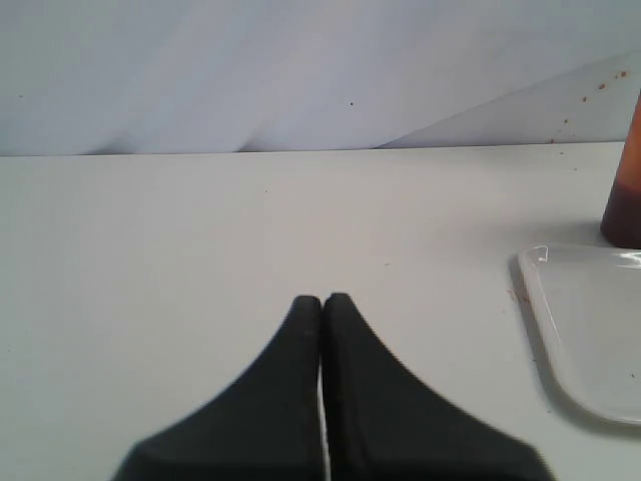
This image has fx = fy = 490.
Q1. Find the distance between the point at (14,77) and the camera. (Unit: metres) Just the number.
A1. 0.608

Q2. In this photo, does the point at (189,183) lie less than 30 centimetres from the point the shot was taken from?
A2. no

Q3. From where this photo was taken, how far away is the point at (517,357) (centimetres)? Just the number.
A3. 35.7

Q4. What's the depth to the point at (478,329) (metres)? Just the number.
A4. 0.383

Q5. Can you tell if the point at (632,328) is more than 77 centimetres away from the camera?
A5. no

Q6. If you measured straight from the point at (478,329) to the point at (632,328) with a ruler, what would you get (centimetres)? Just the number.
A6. 11.5

